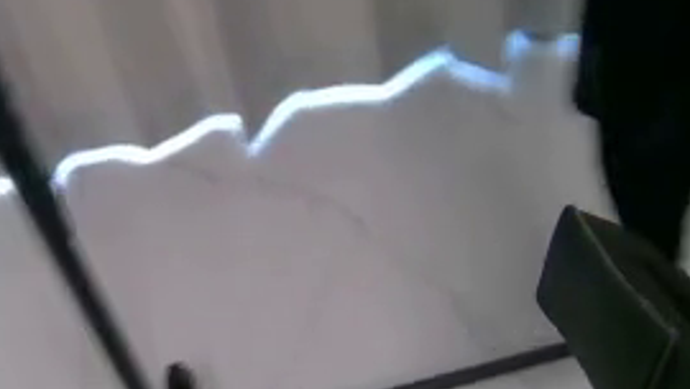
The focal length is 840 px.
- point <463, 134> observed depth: 1.3 m
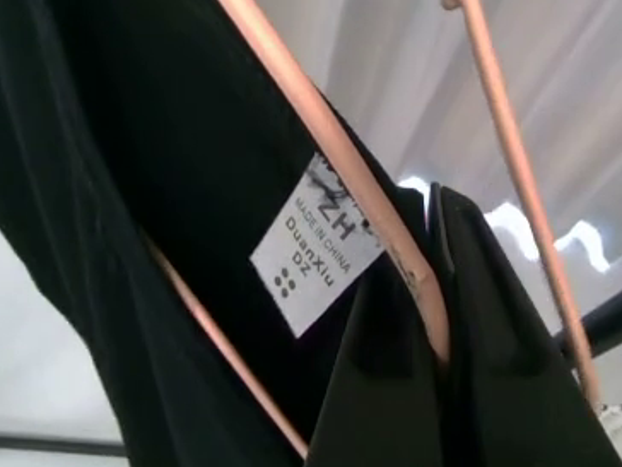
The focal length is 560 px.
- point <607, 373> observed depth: 1.2 m
